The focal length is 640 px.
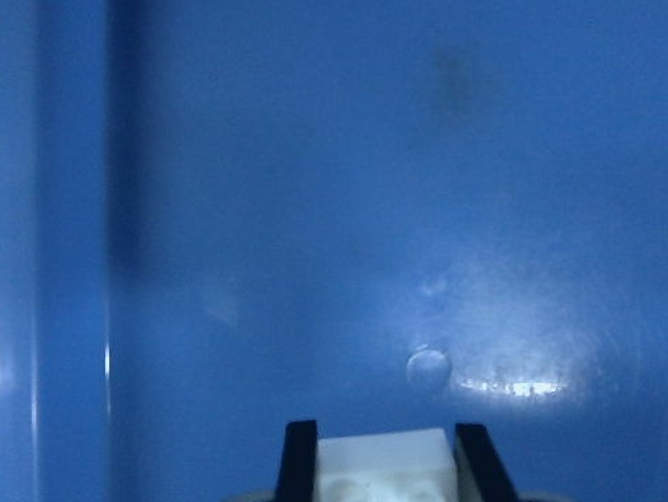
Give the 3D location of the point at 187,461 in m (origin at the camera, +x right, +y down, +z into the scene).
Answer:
(-0.048, 0.069, 0.214)

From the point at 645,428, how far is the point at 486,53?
0.460 ft

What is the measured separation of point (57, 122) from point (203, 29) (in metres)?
0.05

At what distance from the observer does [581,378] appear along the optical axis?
220 millimetres

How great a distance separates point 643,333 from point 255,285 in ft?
0.44

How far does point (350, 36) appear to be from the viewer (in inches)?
7.80

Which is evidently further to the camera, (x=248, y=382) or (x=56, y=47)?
(x=248, y=382)

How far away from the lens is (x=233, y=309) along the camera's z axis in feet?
0.68

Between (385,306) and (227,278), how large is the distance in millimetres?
52

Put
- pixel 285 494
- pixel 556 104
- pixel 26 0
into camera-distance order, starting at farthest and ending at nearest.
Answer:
pixel 556 104, pixel 26 0, pixel 285 494

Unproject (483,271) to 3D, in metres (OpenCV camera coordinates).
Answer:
(0.049, 0.007, 0.211)

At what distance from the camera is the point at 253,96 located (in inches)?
7.82

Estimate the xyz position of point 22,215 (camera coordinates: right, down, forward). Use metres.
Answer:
(-0.091, -0.011, 0.188)

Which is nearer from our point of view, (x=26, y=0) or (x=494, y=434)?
(x=26, y=0)

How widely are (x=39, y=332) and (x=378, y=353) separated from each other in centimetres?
10.4

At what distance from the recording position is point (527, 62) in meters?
0.20

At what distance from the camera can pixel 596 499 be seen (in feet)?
0.74

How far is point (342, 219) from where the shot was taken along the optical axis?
0.676 feet

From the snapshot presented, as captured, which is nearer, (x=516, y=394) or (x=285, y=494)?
(x=285, y=494)

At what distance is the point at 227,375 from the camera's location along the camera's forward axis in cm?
21.1

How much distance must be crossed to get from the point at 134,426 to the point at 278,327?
5.7 centimetres

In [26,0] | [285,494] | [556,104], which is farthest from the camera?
[556,104]

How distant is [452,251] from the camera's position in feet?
0.69
